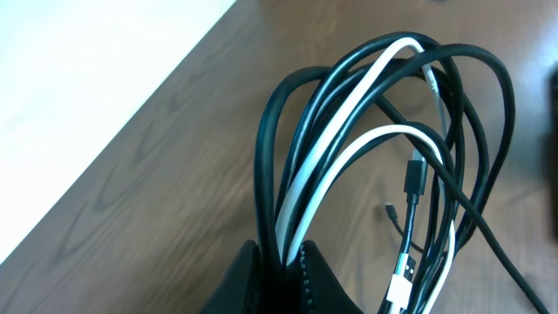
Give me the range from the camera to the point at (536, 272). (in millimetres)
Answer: 297
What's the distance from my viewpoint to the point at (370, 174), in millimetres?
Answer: 409
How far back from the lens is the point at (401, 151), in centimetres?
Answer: 42.0
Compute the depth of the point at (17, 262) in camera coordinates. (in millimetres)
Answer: 452
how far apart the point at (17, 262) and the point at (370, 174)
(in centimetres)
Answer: 57.3
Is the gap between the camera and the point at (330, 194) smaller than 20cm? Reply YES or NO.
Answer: NO.
